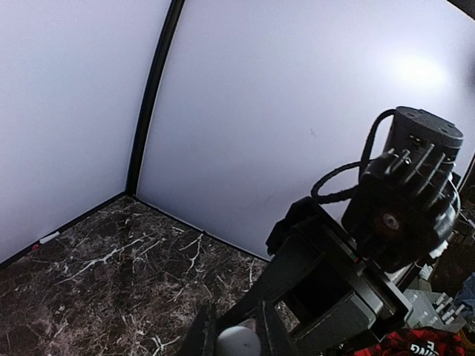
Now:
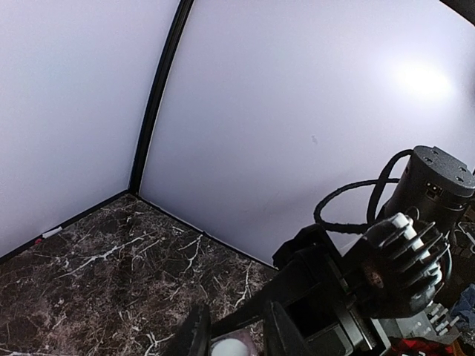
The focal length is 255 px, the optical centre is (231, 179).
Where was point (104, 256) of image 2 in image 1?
[104, 260]
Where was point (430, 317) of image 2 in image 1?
[435, 306]
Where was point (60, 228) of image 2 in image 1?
[57, 232]
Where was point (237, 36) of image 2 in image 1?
[231, 32]
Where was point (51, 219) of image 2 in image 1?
[49, 224]
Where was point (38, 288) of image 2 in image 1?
[37, 295]
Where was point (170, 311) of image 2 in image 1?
[174, 312]
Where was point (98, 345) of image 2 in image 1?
[102, 352]
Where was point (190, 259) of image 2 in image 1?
[192, 259]
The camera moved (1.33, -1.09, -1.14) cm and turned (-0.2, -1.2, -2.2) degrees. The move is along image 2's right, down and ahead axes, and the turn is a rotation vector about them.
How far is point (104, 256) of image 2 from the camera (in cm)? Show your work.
Same point in image 1: (104, 260)
Lens distortion: too large to triangulate
Depth ≈ 55.0 cm
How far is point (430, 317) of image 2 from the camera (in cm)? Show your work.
Same point in image 1: (435, 306)
Lens distortion: too large to triangulate
Depth ≈ 62.1 cm
